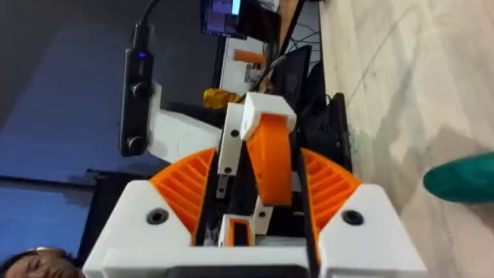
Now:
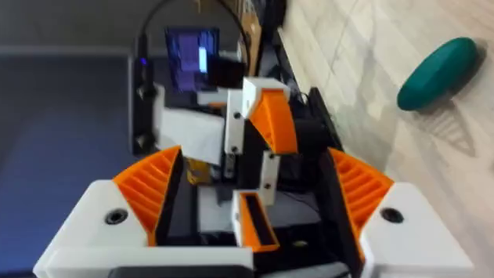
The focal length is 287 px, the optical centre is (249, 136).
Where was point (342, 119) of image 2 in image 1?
[361, 144]
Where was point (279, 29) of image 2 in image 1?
[321, 4]
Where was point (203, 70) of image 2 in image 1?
[235, 13]
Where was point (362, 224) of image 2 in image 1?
on the gripper
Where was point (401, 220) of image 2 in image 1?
on the gripper
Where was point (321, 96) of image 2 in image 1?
[345, 107]
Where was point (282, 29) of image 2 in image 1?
[324, 5]
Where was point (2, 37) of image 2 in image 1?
out of view
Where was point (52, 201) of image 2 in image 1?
[70, 122]
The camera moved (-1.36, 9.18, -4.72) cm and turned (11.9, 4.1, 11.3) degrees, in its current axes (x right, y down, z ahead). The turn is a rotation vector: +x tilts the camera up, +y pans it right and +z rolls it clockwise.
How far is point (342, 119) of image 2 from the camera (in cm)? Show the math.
Match in image 1: (361, 144)
Lens distortion: small
Without the rotation = (361, 144) rotated by (-11.9, -4.1, -11.3) degrees = (345, 183)
Shift in y = 183 − 119 = 64 px
Pixels from centre = 183 − 136 = 47 px
Depth = (focal length × move down − pixels from centre × move ahead) / shift = (287 × 9.18 − 47 × (-4.72)) / 64 = (2634.66 − (-221.84)) / 64 = 2856.5 / 64 = 44.6 cm
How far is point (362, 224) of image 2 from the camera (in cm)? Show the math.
Match in image 1: it moves with the camera, so can't triangulate
Depth ≈ 11.4 cm
